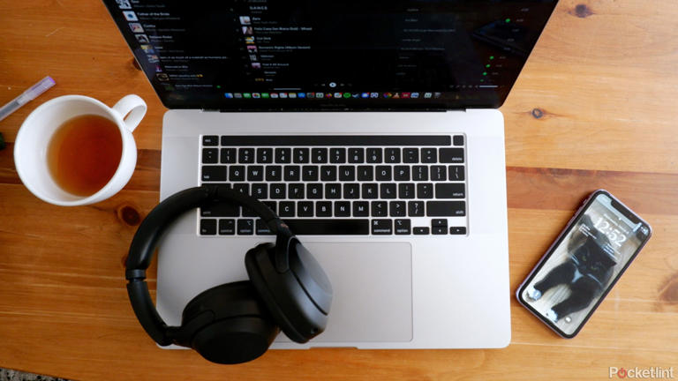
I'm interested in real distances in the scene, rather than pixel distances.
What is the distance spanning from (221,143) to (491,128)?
392mm

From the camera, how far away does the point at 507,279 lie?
625 mm

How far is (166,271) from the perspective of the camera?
0.61 metres

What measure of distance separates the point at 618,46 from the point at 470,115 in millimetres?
270

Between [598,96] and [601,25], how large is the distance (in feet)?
0.38

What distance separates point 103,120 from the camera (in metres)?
0.59

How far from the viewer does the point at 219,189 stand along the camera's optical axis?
1.90ft

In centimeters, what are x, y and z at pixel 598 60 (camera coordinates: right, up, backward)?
(40, 20, -69)

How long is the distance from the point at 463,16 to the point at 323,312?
1.23 feet

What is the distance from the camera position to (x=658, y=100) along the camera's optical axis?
2.23 ft

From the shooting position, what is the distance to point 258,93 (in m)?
0.62

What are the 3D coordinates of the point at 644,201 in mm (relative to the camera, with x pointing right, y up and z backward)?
(461, -17, -667)

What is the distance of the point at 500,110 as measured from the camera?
2.20ft

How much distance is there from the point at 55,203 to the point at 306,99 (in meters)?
0.34

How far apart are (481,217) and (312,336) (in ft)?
0.96

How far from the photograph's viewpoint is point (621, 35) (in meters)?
0.69

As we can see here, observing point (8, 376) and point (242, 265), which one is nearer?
point (242, 265)

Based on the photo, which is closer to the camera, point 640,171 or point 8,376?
point 640,171

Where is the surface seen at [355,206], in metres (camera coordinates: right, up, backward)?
(0.02, -0.02, -0.62)

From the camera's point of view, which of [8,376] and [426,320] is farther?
[8,376]

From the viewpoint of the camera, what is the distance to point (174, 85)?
0.60m
